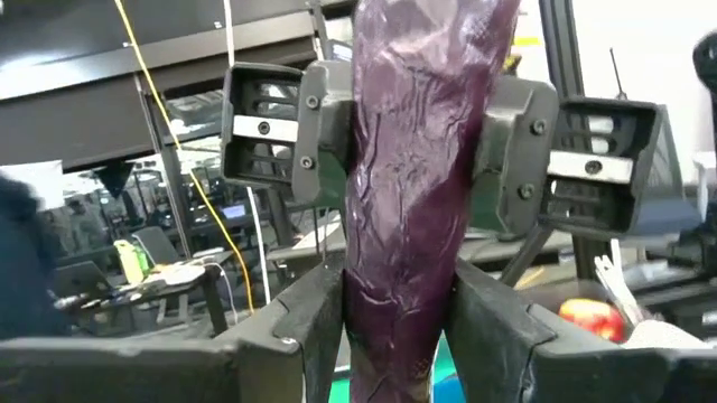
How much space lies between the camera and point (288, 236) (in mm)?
992

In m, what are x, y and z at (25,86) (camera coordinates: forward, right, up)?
(2.671, -2.503, 0.883)

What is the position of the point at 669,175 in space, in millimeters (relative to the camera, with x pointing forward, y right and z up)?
(2281, 1956, 192)

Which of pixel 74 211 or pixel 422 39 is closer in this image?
pixel 422 39

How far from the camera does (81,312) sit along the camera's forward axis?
1.704m

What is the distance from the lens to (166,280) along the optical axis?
1.826 metres

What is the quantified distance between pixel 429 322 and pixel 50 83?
362.9 centimetres

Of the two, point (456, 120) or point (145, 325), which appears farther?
point (145, 325)

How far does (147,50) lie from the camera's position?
2735 mm

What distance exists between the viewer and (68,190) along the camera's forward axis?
116.71 inches

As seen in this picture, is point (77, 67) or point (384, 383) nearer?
point (384, 383)

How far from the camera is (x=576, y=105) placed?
146 millimetres

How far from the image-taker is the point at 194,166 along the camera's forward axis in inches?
119.58

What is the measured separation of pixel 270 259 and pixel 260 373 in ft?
3.134

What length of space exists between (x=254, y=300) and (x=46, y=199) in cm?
164.8

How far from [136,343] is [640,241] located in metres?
2.551

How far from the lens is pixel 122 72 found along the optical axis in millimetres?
2737
